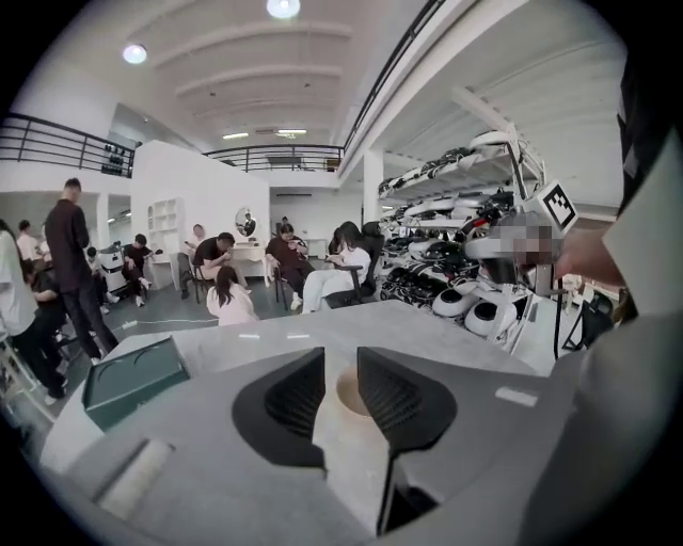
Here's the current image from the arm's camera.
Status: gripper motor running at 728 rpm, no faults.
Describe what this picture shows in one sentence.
A fisheye view from a gripper with two black fingers over a pale tabletop, in a large white room where people sit and stand near shelves packed with white and black equipment.
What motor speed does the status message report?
728 rpm
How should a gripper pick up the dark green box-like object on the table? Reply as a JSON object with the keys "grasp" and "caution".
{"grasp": "close the fingers on one side edge and lift slowly", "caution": "keep it level in case something is inside"}
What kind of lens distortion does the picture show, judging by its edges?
Fisheye, with dark rounded corners
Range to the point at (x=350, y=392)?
0.27 metres
